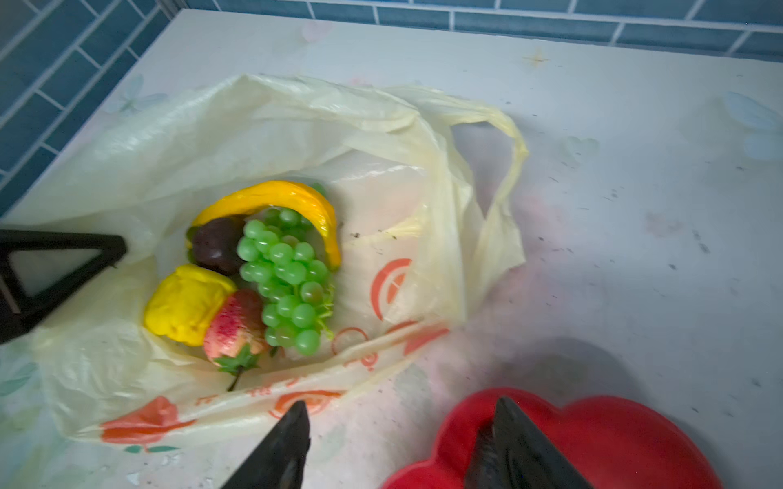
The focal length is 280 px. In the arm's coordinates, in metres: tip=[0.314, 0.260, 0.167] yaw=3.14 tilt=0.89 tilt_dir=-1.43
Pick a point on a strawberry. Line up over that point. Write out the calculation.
Strawberry: pixel (235, 321)
Where the gripper would land: (426, 394)
Gap right in the image ≈ -0.155 m
Gap up in the image ≈ 0.051 m
Image right, in the arm's axes = (cos(yaw), sin(yaw)) = (cos(3.14), sin(3.14)) = (-1.000, 0.002)
Image up, in the arm's axes = (-sin(yaw), cos(yaw)) = (-0.002, -1.000)
Move = gap right · image right + gap up · image up = -0.155 · (-1.000, 0.002) + 0.051 · (-0.002, -1.000) = (0.155, -0.051) m
Goal = tip + move = (0.314, 0.260) + (0.155, -0.051) = (0.469, 0.209) m
Distance to move = √(0.155² + (-0.051)²) = 0.163 m
Lined up before the move (within 0.02 m)? 0.163 ≥ 0.02, so no
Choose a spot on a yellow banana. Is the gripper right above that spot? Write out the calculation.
Yellow banana: pixel (293, 195)
Where the gripper would land: (426, 394)
Gap right in the image ≈ -0.121 m
Gap up in the image ≈ 0.166 m
Image right, in the arm's axes = (cos(yaw), sin(yaw)) = (cos(3.14), sin(3.14)) = (-1.000, 0.002)
Image up, in the arm's axes = (-sin(yaw), cos(yaw)) = (-0.002, -1.000)
Move = gap right · image right + gap up · image up = -0.121 · (-1.000, 0.002) + 0.166 · (-0.002, -1.000) = (0.121, -0.166) m
Goal = tip + move = (0.314, 0.260) + (0.121, -0.166) = (0.435, 0.094) m
Distance to move = √(0.121² + (-0.166)²) = 0.205 m
Lined up (within 0.02 m)? 0.205 ≥ 0.02, so no
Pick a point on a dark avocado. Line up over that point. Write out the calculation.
Dark avocado: pixel (216, 245)
Where the gripper would land: (426, 394)
Gap right in the image ≈ -0.196 m
Gap up in the image ≈ 0.121 m
Image right, in the arm's axes = (cos(yaw), sin(yaw)) = (cos(3.14), sin(3.14)) = (-1.000, 0.002)
Image up, in the arm's axes = (-sin(yaw), cos(yaw)) = (-0.002, -1.000)
Move = gap right · image right + gap up · image up = -0.196 · (-1.000, 0.002) + 0.121 · (-0.002, -1.000) = (0.196, -0.121) m
Goal = tip + move = (0.314, 0.260) + (0.196, -0.121) = (0.510, 0.139) m
Distance to move = √(0.196² + (-0.121)²) = 0.230 m
Lined up before the move (within 0.02 m)? 0.230 ≥ 0.02, so no
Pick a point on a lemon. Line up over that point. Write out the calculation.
Lemon: pixel (186, 303)
Where the gripper would land: (426, 394)
Gap right in the image ≈ -0.202 m
Gap up in the image ≈ 0.066 m
Image right, in the arm's axes = (cos(yaw), sin(yaw)) = (cos(3.14), sin(3.14)) = (-1.000, 0.002)
Image up, in the arm's axes = (-sin(yaw), cos(yaw)) = (-0.002, -1.000)
Move = gap right · image right + gap up · image up = -0.202 · (-1.000, 0.002) + 0.066 · (-0.002, -1.000) = (0.202, -0.066) m
Goal = tip + move = (0.314, 0.260) + (0.202, -0.066) = (0.516, 0.194) m
Distance to move = √(0.202² + (-0.066)²) = 0.213 m
Lined up before the move (within 0.02 m)? 0.213 ≥ 0.02, so no
